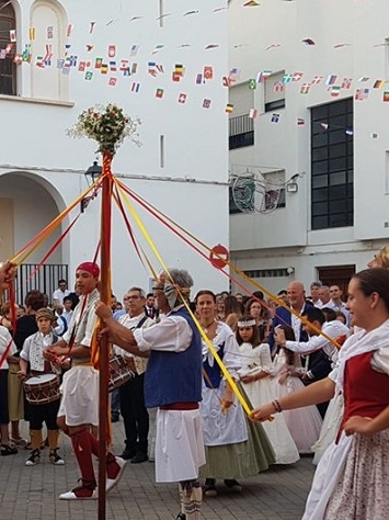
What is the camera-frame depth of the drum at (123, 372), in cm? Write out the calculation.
Edge pixels: (114, 354), (113, 390)
Real size across the line of sight: about 35.4 cm
Size in pixels = sqrt((114 - 113)^2 + (390 - 354)^2) = 36 px
Focal length: about 1040 px
Depth = focal length * real size / size in pixels = 1040 * 35.4 / 36 = 1022.7 cm
